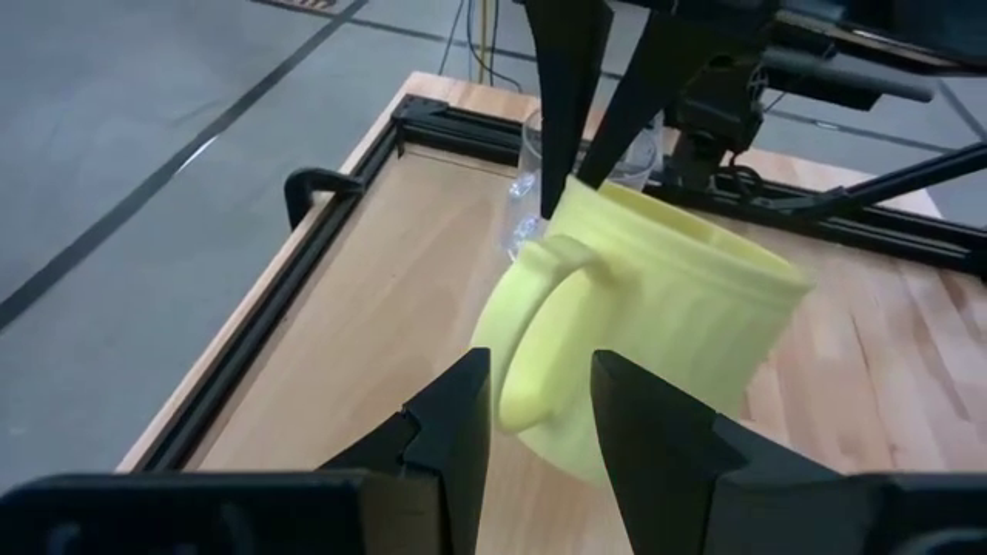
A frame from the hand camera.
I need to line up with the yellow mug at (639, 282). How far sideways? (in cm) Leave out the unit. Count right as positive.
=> 2.8
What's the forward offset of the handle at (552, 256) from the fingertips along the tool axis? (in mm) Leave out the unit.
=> 22
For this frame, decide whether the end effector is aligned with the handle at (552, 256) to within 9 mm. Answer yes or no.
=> no
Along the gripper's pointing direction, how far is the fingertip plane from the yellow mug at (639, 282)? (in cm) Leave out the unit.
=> 3.2
